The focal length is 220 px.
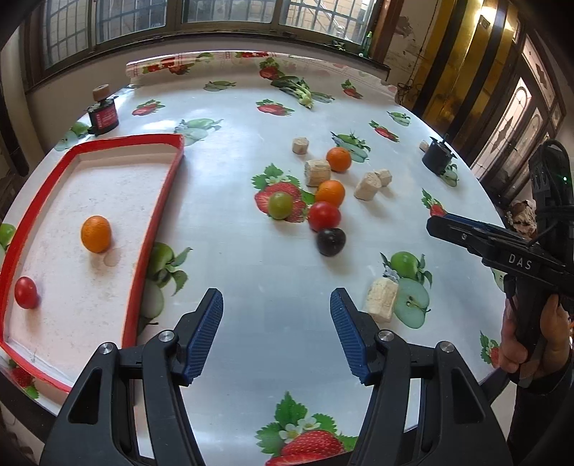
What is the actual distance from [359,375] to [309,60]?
2.366 ft

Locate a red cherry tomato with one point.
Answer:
(26, 292)

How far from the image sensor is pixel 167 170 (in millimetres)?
243

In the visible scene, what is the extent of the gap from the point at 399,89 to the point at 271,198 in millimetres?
1593

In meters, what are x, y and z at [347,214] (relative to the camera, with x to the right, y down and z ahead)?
(0.083, -0.025, 0.248)

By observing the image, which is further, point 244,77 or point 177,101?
point 244,77

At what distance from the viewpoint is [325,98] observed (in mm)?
496

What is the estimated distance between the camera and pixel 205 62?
457mm

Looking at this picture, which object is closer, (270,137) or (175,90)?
(270,137)

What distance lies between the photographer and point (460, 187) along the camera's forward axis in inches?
14.09

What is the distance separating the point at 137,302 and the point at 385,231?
0.264m

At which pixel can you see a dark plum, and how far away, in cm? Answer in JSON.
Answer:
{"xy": [331, 242], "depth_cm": 19.4}

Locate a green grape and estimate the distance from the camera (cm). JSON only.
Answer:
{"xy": [280, 205], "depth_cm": 21.3}

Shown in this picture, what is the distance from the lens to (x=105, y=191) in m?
0.207

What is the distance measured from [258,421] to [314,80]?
0.754 m

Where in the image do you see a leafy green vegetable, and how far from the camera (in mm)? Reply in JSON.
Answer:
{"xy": [298, 90], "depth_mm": 447}

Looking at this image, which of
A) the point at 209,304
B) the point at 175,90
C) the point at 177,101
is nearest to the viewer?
the point at 209,304

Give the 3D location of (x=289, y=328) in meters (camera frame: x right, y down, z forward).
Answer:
(0.011, 0.074, 0.164)

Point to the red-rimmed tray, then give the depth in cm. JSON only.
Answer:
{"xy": [158, 215], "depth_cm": 18.5}

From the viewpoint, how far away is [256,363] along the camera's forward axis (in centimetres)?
14.4

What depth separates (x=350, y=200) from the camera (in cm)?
26.3

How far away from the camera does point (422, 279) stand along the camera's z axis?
8.31 inches
